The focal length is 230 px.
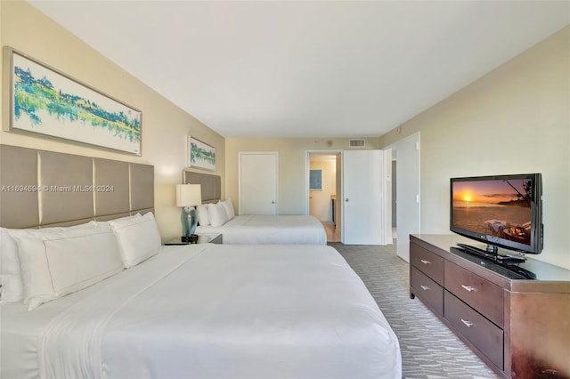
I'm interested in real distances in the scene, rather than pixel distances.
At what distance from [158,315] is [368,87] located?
2711mm

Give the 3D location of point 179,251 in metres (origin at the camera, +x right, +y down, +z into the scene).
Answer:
(-0.99, 0.58, 2.12)

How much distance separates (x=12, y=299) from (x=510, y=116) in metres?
3.58

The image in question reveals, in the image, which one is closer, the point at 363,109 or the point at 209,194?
the point at 363,109

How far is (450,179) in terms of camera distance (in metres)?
2.55

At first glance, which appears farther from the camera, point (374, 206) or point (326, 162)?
point (326, 162)

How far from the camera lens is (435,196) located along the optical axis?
299 centimetres

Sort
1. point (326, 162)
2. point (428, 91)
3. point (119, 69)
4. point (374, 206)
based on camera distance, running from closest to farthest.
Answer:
point (119, 69), point (428, 91), point (374, 206), point (326, 162)

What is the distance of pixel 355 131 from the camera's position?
4.57 metres

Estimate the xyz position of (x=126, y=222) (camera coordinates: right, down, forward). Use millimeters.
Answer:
(-1239, 262, 1778)

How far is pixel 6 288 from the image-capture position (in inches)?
44.3

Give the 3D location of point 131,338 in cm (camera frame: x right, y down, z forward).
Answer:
(-65, 63, 96)

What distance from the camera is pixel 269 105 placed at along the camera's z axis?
307cm

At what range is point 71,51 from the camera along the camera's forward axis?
5.34 ft

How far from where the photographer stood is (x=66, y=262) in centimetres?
123

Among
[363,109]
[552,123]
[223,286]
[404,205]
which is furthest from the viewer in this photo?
[404,205]

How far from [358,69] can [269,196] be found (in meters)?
3.55

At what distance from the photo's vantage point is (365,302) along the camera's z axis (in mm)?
1188

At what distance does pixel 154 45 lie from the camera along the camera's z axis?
176cm

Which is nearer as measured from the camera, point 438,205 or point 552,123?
point 552,123

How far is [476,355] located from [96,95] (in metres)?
3.52

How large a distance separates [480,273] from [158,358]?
202 centimetres

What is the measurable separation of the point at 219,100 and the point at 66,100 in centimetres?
156
